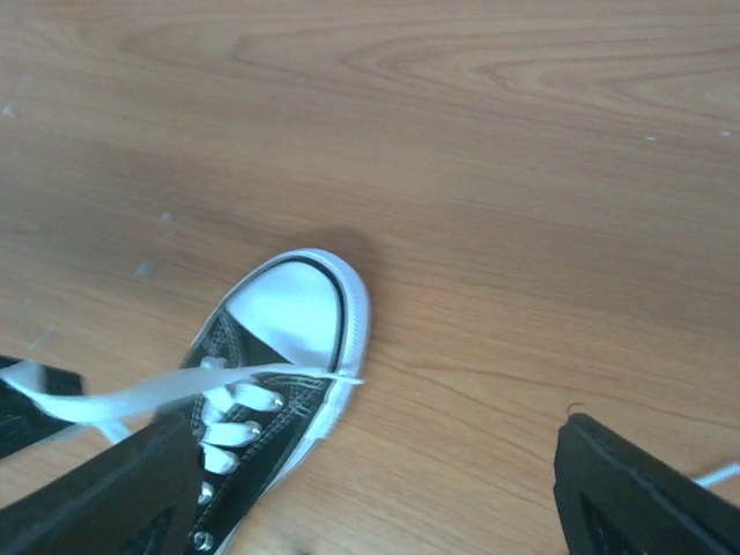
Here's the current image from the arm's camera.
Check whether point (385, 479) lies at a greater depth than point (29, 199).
No
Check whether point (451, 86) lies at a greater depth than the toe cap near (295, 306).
Yes
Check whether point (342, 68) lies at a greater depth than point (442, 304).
Yes
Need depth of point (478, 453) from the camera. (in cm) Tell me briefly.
Point (478, 453) lies at roughly 22.7 cm from the camera.
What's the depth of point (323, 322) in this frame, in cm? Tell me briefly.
The z-distance from the camera to point (323, 322) is 22.3 cm.
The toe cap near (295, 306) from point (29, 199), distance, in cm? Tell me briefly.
The Euclidean distance from the toe cap near (295, 306) to point (29, 199) measures 27.0 cm.
